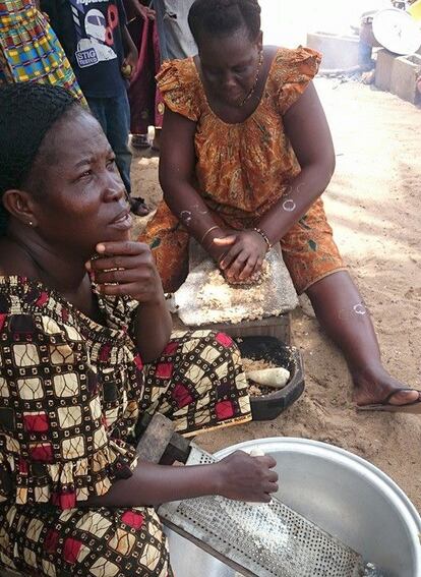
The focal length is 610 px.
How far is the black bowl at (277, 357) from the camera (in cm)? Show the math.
Edge pixels: (269, 336), (269, 420)
Real size ≈ 29.3 cm
Size in the image = 420 − 336 = 84 px
Distance = focal length × real size / size in the image = 610 × 29.3 / 84 = 212.8 cm
